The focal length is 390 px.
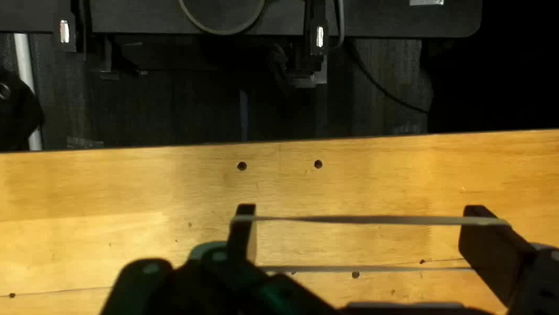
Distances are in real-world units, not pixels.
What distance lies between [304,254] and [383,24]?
260 mm

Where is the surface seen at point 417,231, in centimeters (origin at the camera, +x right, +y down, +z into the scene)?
(15.4, 8.2, 42.8)

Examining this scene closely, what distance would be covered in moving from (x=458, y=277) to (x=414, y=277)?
0.170 feet

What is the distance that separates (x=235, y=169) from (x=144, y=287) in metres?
0.31

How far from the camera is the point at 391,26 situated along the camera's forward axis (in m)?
0.41

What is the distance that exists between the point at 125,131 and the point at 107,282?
83.5cm

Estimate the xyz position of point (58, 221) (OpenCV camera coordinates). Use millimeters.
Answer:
(-223, 65, 393)

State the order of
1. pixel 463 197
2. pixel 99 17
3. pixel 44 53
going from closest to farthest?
1. pixel 99 17
2. pixel 463 197
3. pixel 44 53

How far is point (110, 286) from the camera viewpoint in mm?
406

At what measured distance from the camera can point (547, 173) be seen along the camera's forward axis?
43.4 cm

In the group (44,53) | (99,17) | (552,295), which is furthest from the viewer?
(44,53)

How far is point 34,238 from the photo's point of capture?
393 mm

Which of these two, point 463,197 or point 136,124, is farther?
point 136,124

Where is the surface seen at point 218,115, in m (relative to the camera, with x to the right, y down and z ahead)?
(-0.185, -0.126, 1.179)

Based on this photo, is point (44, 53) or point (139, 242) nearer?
point (139, 242)

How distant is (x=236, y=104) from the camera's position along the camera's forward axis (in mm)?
1177

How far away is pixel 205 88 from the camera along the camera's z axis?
3.808ft

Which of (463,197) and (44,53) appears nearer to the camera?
(463,197)

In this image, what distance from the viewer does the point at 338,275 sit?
425 mm

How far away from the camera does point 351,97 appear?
120.9cm

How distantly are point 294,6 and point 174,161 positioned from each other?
200mm

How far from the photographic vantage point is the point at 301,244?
0.42 m

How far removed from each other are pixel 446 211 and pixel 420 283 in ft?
0.29
